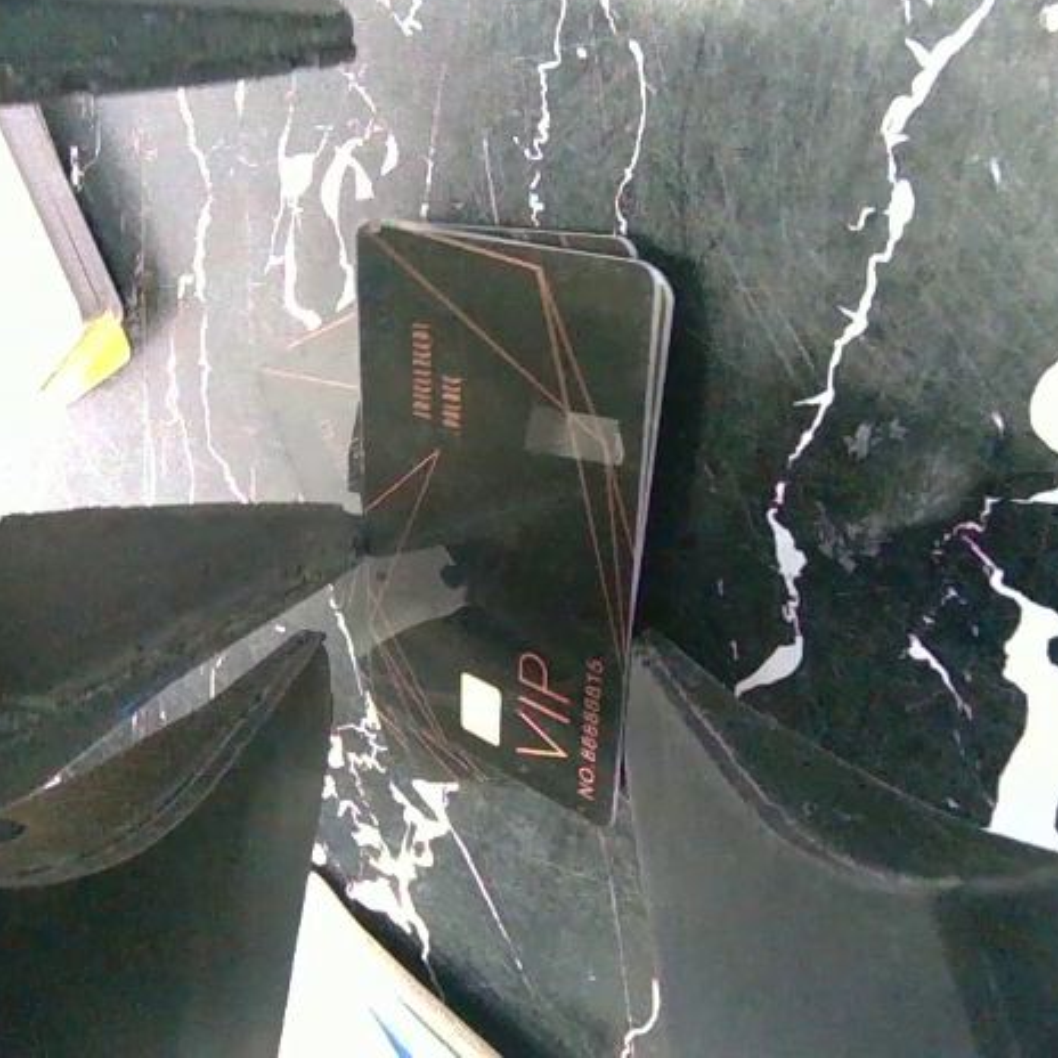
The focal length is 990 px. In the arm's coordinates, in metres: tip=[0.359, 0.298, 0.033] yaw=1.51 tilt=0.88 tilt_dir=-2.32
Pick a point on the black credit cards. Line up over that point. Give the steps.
Black credit cards: at (511, 452)
Going straight down, the gripper lands at: (511, 628)
Offset right in the image ≈ 0.001 m
Offset up in the image ≈ 0.029 m
Image right, in the arm's axes = (cos(yaw), sin(yaw)) = (cos(1.51), sin(1.51)) = (0.061, 0.998)
Image up, in the arm's axes = (-sin(yaw), cos(yaw)) = (-0.998, 0.061)
Move = offset right × image right + offset up × image up = 0.001 × (0.061, 0.998) + 0.029 × (-0.998, 0.061) = (-0.029, 0.003) m
New position = tip + move = (0.359, 0.298) + (-0.029, 0.003) = (0.330, 0.301) m
Distance to move = √((-0.029)² + 0.003²) = 0.029 m
Already lined up (within 0.02 m)? 0.029 ≥ 0.02, so no
